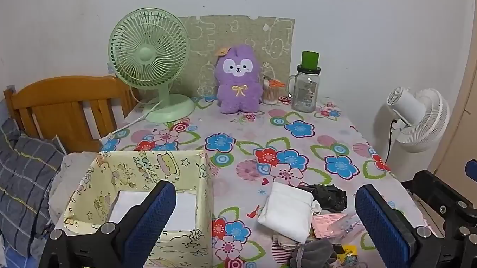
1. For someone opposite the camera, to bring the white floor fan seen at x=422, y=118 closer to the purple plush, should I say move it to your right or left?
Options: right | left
right
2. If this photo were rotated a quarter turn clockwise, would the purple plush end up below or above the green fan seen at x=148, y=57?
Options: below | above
below
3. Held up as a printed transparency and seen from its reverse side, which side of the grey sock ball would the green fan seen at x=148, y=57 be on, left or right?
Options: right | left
right
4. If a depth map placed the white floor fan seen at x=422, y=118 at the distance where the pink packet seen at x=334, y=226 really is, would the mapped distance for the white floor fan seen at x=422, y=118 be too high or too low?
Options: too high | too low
too low
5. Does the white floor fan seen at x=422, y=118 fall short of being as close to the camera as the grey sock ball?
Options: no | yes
yes
